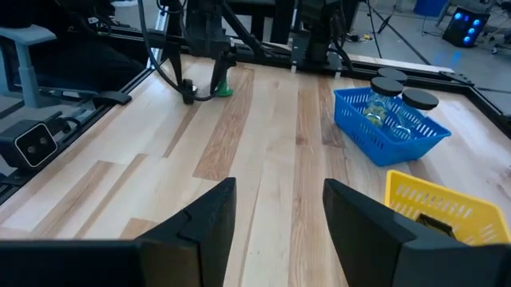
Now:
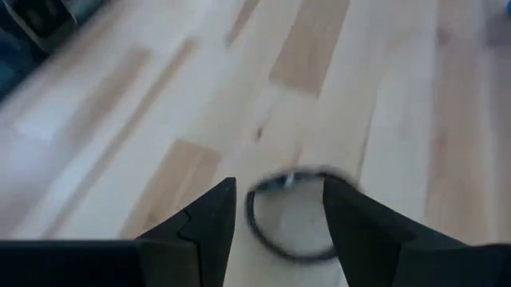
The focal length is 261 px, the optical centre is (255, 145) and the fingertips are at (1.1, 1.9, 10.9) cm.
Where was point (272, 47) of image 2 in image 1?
[195, 155]
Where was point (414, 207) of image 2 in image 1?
[284, 240]
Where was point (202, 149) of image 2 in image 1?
[149, 222]
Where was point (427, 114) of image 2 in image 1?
[291, 184]
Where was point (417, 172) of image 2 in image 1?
[285, 219]
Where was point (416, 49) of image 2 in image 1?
[284, 149]
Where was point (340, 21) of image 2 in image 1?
[239, 136]
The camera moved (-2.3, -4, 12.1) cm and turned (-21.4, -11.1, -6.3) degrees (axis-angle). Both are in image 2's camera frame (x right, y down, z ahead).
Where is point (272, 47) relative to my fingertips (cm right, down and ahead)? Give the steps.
Same point in image 1: (195, 155)
Lens distortion: small, but the parallax is too slight for a reliable depth
Depth ≈ 24.0 cm
Right of the camera = (x − centre x) × depth / focal length = (272 − 255) × 24.0 / 261 = 1.6 cm
Down from the camera = (y − centre y) × depth / focal length = (47 − 145) × 24.0 / 261 = -9.0 cm
Offset = (right, down, depth) − fingertips = (1.6, -9.0, 24.0) − (1.1, 1.9, 10.9) = (0.5, -10.9, 13.1) cm
Is that point where the fingertips would close? no
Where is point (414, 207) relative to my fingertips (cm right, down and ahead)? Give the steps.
Same point in image 1: (284, 240)
Lens distortion: small
With the camera's turn undone = (284, 240) rotated by (21.4, 11.1, 6.3) degrees = (329, 145)
Shift in x = 329 − 414 = -85 px
Pixels from centre = 329 − 255 = 74 px
Depth = (focal length × move right − pixels from centre × move ahead) / shift = (261 × (-2.3) − 74 × 12.1) / (-85) = (-600.3 − 895.4) / (-85) = -1495.7 / (-85) = 17.6 cm
Right of the camera ≈ 10.9 cm
Down from the camera ≈ 4.2 cm
Offset = (right, down, depth) − fingertips = (10.9, 4.2, 17.6) − (1.1, 1.9, 10.9) = (9.8, 2.3, 6.7) cm
Is that point where the fingertips would close? no
